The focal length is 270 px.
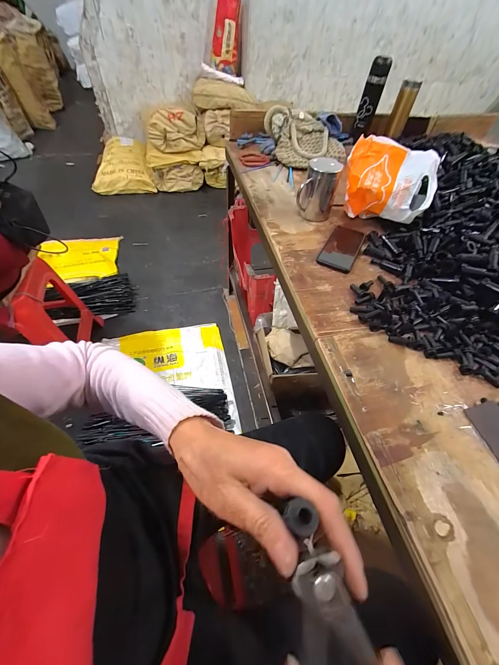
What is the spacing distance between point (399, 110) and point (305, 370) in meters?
0.978

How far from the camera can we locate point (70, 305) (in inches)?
47.73

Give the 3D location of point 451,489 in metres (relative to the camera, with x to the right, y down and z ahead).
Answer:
(0.247, 0.192, 0.325)

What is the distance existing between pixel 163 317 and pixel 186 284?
0.249 m

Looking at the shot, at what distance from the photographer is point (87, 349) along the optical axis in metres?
0.354

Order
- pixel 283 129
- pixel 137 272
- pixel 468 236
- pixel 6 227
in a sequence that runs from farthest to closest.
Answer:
1. pixel 137 272
2. pixel 283 129
3. pixel 6 227
4. pixel 468 236

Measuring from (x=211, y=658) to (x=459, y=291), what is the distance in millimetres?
663

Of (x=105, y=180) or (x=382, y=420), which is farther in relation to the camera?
(x=105, y=180)

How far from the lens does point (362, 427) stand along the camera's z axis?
1.195ft

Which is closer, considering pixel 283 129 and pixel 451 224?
pixel 451 224

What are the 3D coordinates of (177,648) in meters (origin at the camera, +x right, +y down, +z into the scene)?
(-0.085, 0.371, 0.313)

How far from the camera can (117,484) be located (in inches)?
15.39

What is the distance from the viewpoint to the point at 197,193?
2.053 m

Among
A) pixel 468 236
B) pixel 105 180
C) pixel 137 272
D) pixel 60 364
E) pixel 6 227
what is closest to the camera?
pixel 60 364

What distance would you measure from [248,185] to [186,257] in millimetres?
944

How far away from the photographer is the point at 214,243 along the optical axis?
5.742 ft

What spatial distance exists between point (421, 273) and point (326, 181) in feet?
0.960

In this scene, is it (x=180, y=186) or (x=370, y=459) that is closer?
(x=370, y=459)

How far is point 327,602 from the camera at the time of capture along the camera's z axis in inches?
5.67

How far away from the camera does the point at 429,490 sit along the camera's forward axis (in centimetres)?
32.2

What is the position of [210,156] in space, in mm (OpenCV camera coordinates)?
(-279, -1259, 1904)

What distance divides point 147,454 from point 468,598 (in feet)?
1.397

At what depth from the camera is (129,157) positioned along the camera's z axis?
1984 millimetres
